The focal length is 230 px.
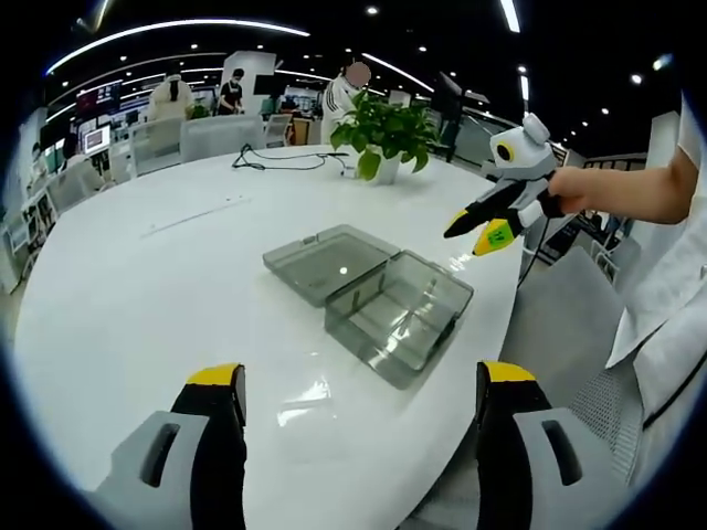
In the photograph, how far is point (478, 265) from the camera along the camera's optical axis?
42.6 cm

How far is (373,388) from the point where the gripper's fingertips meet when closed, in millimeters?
108

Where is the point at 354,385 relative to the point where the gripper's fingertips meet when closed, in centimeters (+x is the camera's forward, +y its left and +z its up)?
(8.7, 0.8, -5.9)

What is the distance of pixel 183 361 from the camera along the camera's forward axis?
174 millimetres

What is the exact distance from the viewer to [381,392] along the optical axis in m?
0.20

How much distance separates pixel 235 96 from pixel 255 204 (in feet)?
12.23

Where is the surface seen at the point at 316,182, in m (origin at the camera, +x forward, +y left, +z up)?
(0.653, 0.125, 0.239)

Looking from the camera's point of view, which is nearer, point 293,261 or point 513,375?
point 513,375

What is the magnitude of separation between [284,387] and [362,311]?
0.428 feet

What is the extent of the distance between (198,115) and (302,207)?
287.8 centimetres

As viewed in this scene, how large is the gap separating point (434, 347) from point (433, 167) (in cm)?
132.3

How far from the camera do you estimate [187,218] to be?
1.275 ft

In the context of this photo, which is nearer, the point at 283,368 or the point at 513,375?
the point at 513,375

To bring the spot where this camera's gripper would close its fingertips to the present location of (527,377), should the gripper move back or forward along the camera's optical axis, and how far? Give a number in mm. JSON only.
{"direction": "back", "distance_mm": 38}

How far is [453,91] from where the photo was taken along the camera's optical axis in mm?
1461

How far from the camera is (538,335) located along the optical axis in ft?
0.78

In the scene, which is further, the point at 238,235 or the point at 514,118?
the point at 514,118

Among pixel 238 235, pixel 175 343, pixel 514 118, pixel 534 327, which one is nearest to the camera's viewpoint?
pixel 175 343

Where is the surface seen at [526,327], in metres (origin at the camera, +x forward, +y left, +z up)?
(0.275, -0.253, -0.096)

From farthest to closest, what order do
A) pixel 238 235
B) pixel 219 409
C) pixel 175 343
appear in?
1. pixel 238 235
2. pixel 175 343
3. pixel 219 409

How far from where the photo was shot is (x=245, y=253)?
1.095ft

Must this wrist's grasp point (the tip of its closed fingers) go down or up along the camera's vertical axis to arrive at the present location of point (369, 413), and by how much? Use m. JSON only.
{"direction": "down", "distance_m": 0.078}

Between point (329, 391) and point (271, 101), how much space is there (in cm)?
387.5

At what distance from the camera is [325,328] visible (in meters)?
0.25

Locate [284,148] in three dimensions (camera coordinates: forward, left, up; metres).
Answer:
(1.055, 0.383, 0.594)

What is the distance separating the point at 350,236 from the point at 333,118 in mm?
1342

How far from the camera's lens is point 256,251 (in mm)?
343
